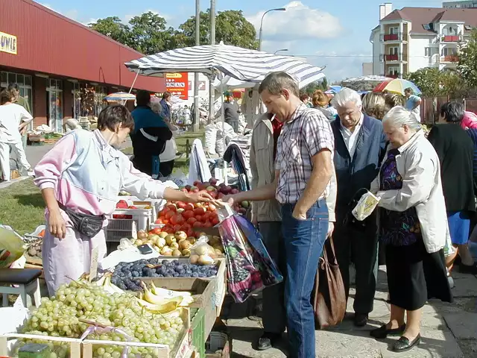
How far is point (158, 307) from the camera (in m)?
3.385
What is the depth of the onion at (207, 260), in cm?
426.6
